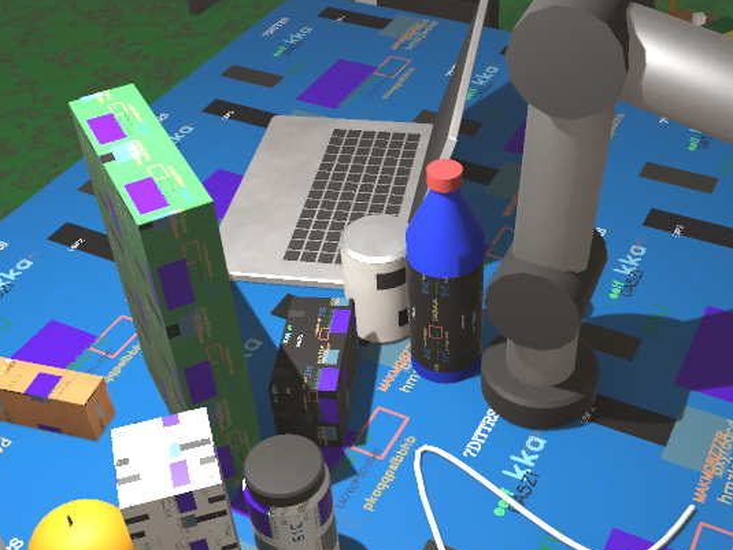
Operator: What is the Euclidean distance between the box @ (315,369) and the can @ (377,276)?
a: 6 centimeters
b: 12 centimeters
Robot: b: 12 centimeters
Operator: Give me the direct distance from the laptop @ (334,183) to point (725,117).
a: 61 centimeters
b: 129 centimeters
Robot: a: 61 centimeters
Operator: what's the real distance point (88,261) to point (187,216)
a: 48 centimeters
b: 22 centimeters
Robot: a: 48 centimeters
